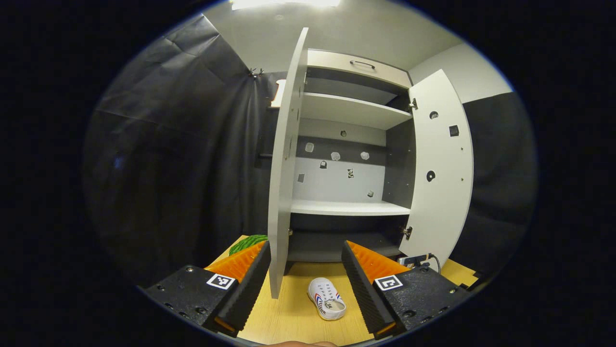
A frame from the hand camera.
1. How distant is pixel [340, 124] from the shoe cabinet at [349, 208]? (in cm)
48.6 centimeters.
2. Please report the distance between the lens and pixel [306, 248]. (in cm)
50.4 centimeters.
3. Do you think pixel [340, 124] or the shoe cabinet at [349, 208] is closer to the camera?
The shoe cabinet at [349, 208].
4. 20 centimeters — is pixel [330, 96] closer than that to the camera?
Nope.
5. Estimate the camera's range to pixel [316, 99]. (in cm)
51.7 centimeters.
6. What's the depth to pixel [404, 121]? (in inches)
22.2 inches.
